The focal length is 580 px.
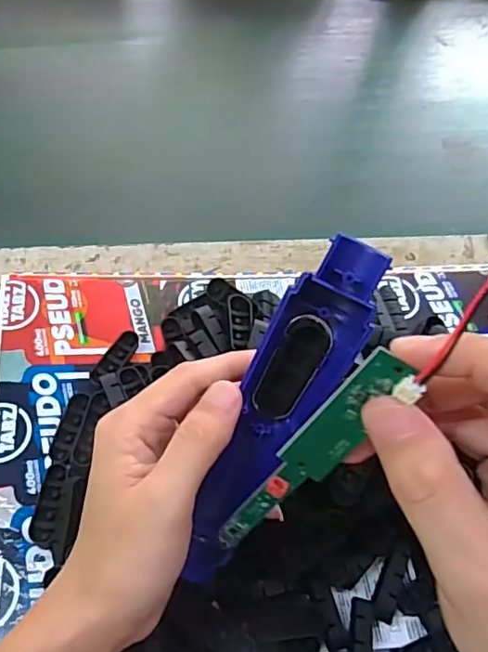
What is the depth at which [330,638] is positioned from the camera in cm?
31.8

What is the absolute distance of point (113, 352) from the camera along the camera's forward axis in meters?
0.396

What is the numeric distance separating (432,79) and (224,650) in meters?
0.660

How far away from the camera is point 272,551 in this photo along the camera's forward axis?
0.328 meters

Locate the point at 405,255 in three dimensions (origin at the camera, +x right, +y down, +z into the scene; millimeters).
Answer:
(134, -59, 507)

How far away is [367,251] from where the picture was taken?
0.817 ft

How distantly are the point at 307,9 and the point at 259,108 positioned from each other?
5.19 inches

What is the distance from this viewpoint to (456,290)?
47.5 centimetres

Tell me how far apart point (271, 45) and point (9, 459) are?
63.7 centimetres

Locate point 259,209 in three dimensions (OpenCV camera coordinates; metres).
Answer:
(0.018, -0.164, 0.818)

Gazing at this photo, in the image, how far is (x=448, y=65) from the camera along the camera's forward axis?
0.705 m

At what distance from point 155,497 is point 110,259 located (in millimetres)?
270

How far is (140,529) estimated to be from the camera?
232mm

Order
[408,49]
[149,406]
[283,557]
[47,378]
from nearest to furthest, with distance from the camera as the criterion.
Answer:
[149,406] < [283,557] < [47,378] < [408,49]

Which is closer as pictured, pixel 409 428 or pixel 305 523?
pixel 409 428

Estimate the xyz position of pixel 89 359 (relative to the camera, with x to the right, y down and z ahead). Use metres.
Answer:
(-0.110, 0.024, 0.398)

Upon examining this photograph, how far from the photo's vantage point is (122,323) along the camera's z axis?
0.415 meters

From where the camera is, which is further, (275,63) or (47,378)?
(275,63)

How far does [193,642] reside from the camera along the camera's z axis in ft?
1.011

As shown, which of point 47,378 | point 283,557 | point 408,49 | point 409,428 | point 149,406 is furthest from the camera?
point 408,49

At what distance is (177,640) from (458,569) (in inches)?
7.30

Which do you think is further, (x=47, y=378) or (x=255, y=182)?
(x=255, y=182)

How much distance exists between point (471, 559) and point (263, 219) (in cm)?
67.5
